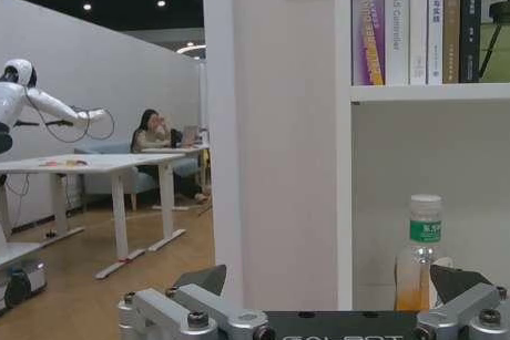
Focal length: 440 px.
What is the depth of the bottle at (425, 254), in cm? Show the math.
True size ≈ 4.6 cm
Edge pixels: (404, 250), (439, 257)
Apparent size = √((439 - 404)² + (257 - 250)²) = 36 px
Distance = focal length · true size / apparent size = 440 · 4.6 / 36 = 56.2 cm
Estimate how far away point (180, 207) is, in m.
5.066
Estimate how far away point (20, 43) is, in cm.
413.5
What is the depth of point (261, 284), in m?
0.840
